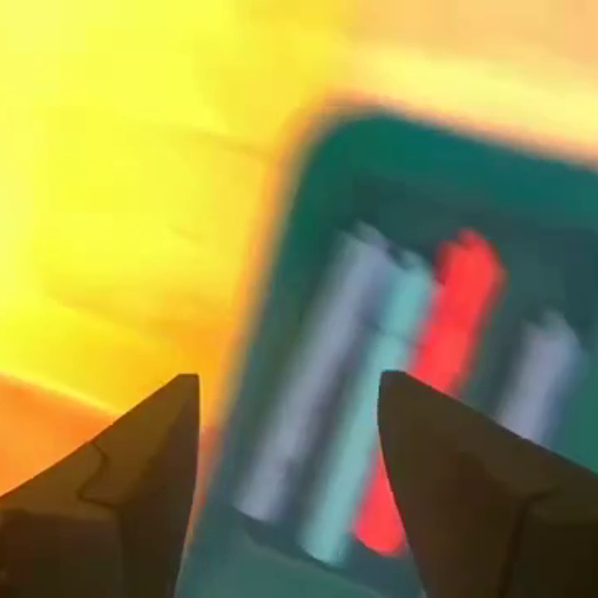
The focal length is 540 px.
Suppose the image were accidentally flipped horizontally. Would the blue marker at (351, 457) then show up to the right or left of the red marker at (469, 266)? right
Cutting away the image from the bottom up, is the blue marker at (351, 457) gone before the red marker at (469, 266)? yes
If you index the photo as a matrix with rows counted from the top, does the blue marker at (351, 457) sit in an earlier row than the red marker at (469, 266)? no
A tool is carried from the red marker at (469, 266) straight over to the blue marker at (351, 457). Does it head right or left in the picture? left
